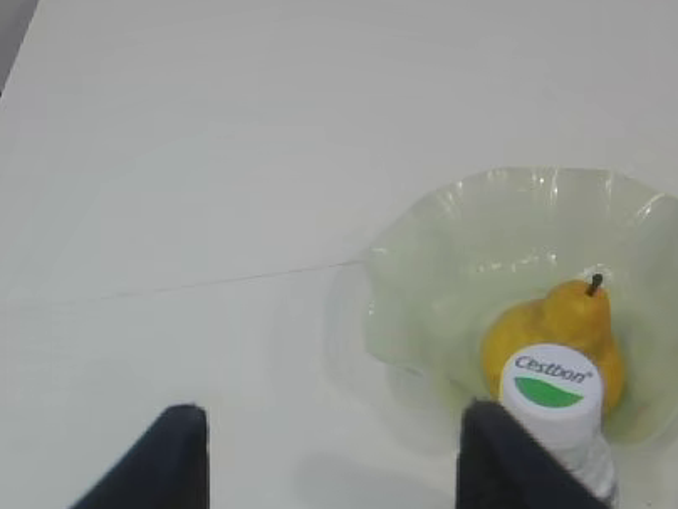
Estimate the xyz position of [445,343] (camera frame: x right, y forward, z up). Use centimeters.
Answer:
(6.6, 51.6, -5.5)

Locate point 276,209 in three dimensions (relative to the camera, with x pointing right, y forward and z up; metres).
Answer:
(-0.049, 0.641, 0.035)

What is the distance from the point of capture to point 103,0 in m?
0.953

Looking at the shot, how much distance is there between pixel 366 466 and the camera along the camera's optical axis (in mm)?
462

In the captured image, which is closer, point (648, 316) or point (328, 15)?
point (648, 316)

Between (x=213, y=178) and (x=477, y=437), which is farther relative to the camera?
(x=213, y=178)

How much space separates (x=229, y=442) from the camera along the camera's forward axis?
0.484m

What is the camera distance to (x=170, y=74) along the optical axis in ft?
2.668

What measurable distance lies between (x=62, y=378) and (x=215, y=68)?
0.389m

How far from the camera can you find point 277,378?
515 millimetres

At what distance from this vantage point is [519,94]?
28.43 inches

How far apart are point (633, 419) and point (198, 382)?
25.6 cm

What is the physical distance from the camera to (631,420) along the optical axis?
0.433 metres

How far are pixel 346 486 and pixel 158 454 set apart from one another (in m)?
0.370

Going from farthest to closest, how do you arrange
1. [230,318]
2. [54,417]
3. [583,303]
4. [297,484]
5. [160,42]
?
[160,42] > [230,318] > [54,417] > [297,484] > [583,303]

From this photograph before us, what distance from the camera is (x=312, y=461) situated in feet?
1.535

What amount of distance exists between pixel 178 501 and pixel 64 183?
25.17 inches

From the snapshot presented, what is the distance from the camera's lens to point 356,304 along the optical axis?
555 mm

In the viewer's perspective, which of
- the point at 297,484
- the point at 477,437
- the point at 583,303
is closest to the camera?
the point at 477,437

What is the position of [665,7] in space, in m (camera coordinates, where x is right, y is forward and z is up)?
(0.313, 0.805, 0.237)

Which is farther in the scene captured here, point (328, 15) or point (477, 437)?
point (328, 15)

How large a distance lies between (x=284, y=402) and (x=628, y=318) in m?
0.219
